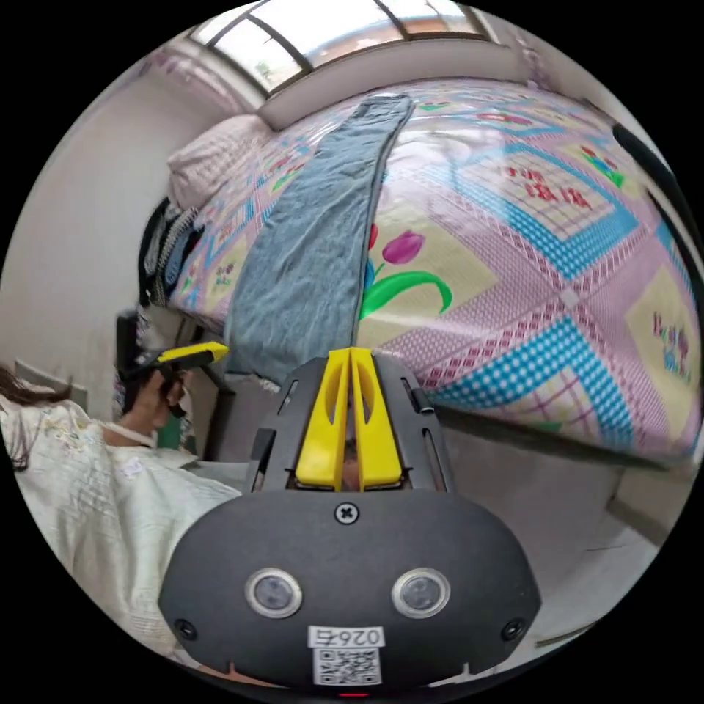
Please compute the straight-line distance between the spot at (532,281) and the spot at (332,298). In inches, please.

8.0 in

Which sits closer to the camera, the spot at (276,298) or the spot at (281,207), in this frame?

the spot at (276,298)

Which has more distance from the camera: the spot at (332,298) or the spot at (458,279)?

the spot at (332,298)

What distance is the spot at (320,199) from the camera at (inches)?

11.0 in

What depth does the camera see the spot at (532,281) at (inches)?

5.3 in

What depth would a depth sensor at the camera report for the spot at (434,272) (inches)?

7.1 in

Distance between the spot at (281,207) and the spot at (276,298) please
In inches, please.

8.7 in

how far apart the spot at (434,272) and the spot at (320,199)
In inches, please.

9.6 in

